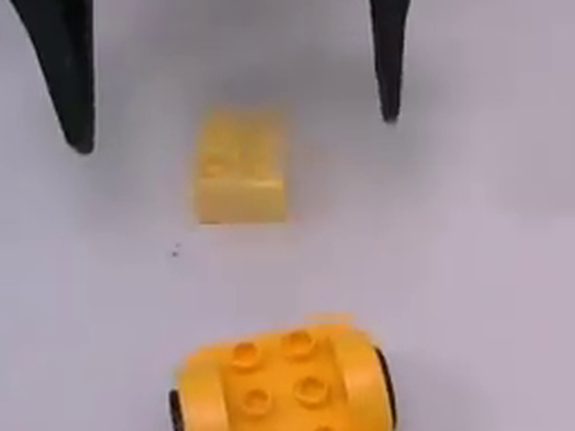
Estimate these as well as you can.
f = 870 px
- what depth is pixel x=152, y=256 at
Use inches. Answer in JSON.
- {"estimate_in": 12.4}
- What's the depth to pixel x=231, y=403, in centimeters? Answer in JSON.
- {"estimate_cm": 25.3}
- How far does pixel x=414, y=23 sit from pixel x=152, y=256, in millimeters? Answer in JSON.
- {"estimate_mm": 168}
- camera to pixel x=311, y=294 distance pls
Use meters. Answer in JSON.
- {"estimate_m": 0.302}
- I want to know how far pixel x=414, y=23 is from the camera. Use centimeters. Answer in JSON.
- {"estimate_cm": 39.9}
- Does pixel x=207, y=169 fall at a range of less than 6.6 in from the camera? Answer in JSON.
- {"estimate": false}
